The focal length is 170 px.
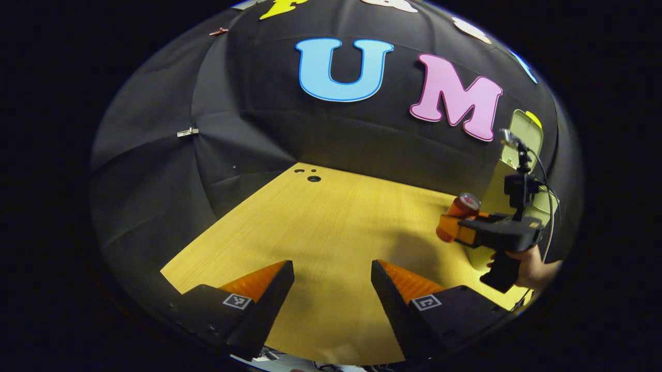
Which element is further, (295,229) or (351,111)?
(351,111)

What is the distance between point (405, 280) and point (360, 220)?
0.345 meters

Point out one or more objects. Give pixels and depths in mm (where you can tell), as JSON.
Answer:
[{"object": "pop can", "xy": [465, 205], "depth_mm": 231}, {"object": "tabletop", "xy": [331, 232], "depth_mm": 398}, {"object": "clip", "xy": [187, 133]}, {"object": "garbage bin", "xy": [496, 191]}, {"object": "lid", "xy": [527, 137]}]

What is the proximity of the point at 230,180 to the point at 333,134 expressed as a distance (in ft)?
1.712

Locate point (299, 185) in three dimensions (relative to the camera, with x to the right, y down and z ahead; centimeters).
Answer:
(-11.5, -2.3, 59.5)

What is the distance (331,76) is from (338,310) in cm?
70.3

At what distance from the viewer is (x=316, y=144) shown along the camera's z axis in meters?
0.631

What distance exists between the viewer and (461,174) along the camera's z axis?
0.520 m

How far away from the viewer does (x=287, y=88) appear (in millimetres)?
481

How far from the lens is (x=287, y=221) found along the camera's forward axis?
41.4 cm

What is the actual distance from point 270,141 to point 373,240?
58.9 cm

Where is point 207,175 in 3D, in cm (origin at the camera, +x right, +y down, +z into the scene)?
(-55.5, -7.6, 59.1)

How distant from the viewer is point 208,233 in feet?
1.052

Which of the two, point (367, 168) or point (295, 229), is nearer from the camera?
point (295, 229)

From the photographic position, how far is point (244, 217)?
40.4cm

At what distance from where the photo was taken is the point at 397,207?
1.725ft

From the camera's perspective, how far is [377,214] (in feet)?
1.593

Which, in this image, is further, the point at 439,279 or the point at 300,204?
the point at 300,204
